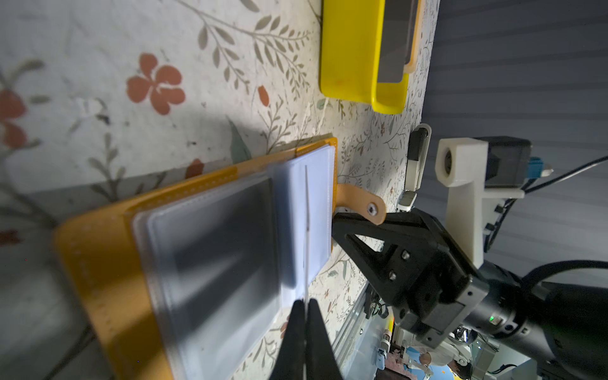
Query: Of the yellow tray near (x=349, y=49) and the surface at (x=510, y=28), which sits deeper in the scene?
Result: surface at (x=510, y=28)
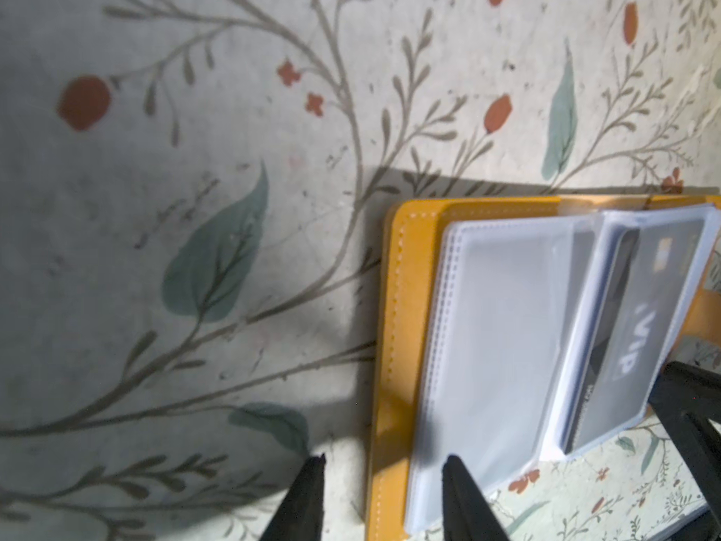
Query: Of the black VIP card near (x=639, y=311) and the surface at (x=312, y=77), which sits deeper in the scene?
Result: black VIP card near (x=639, y=311)
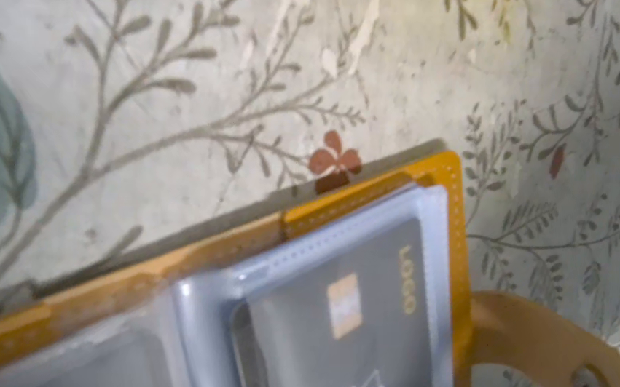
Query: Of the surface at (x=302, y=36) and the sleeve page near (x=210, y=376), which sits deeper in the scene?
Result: surface at (x=302, y=36)
